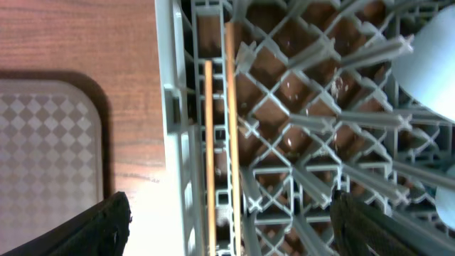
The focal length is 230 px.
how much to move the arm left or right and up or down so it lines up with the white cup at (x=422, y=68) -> 5.8 inches to the right / 1.6 inches up
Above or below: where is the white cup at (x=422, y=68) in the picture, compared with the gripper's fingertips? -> above
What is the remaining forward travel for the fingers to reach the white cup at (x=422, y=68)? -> 4.0 inches
